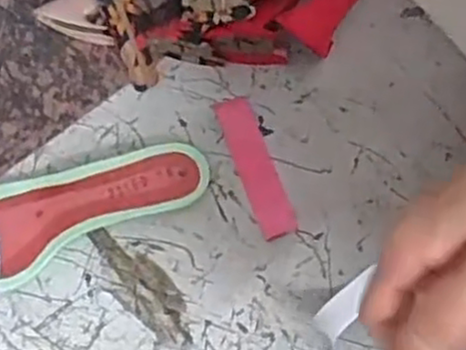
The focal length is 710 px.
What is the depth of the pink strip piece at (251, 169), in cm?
56.4
